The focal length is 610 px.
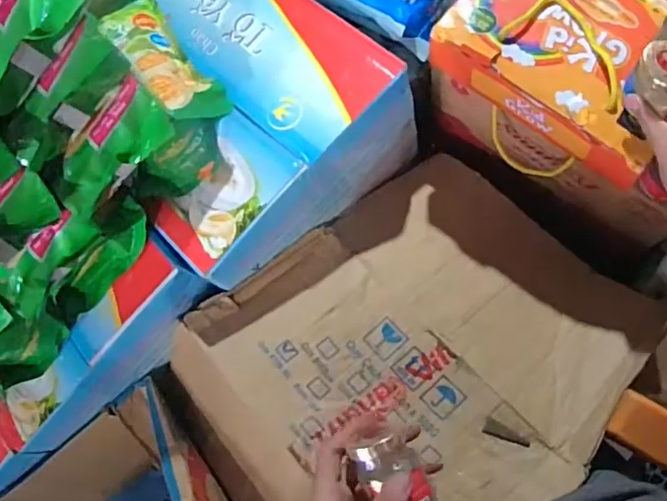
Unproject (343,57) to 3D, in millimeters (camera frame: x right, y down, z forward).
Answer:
(8, -191, 581)

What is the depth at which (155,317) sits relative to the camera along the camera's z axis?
0.582 meters

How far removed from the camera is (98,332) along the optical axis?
57.0 centimetres

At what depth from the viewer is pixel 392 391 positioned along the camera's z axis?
23.06 inches

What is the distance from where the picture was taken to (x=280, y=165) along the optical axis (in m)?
0.567

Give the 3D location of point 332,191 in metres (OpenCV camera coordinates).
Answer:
(-0.001, -0.061, 0.630)

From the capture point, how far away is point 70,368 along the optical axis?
55.7 cm

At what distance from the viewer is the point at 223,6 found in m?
0.633

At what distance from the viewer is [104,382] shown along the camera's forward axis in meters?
0.577

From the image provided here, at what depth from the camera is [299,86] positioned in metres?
0.586

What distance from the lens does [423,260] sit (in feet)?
2.159
